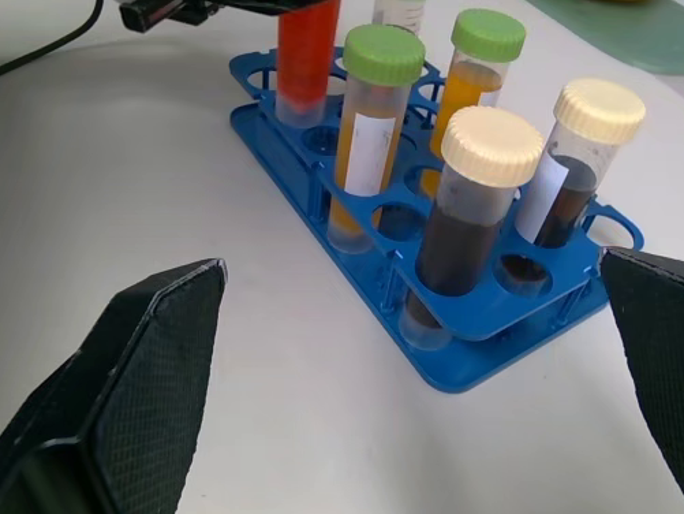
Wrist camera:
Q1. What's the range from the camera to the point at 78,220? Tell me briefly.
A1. I'd estimate 29.1 cm.

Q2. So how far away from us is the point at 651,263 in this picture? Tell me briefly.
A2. I'd estimate 8.3 cm.

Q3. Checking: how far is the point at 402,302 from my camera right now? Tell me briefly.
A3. Close to 26.3 cm.

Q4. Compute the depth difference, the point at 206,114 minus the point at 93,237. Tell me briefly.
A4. 8.4 cm behind.

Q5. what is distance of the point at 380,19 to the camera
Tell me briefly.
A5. Close to 29.6 cm.

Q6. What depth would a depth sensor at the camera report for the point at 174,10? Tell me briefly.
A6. 25.6 cm, roughly.

